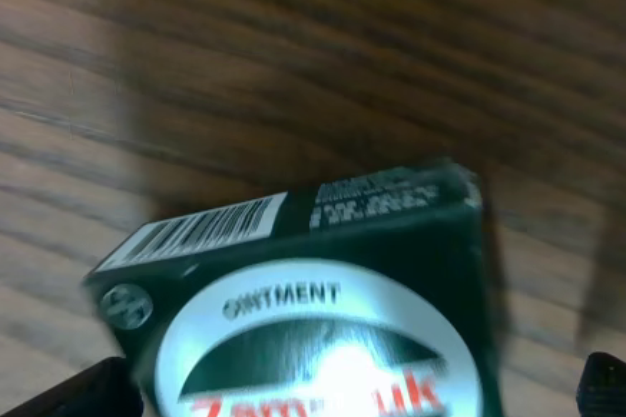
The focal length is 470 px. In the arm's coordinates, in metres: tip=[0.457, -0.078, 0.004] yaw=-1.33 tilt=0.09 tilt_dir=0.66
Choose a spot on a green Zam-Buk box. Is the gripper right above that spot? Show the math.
Green Zam-Buk box: pixel (291, 301)
Going straight down, the gripper lands at: (343, 380)
Gap right in the picture ≈ -0.008 m
Gap up in the picture ≈ 0.028 m
Picture right, in the arm's axes = (cos(yaw), sin(yaw)) = (cos(-1.33), sin(-1.33)) = (0.238, -0.971)
Picture up, in the arm's axes = (-sin(yaw), cos(yaw)) = (0.971, 0.238)
Move = gap right × picture right + gap up × picture up = -0.008 × (0.238, -0.971) + 0.028 × (0.971, 0.238) = (0.025, 0.014) m
Target = tip + move = (0.457, -0.078) + (0.025, 0.014) = (0.482, -0.064) m
Distance to move = √(0.025² + 0.014²) = 0.029 m
Lined up (within 0.02 m)? 0.029 ≥ 0.02, so no
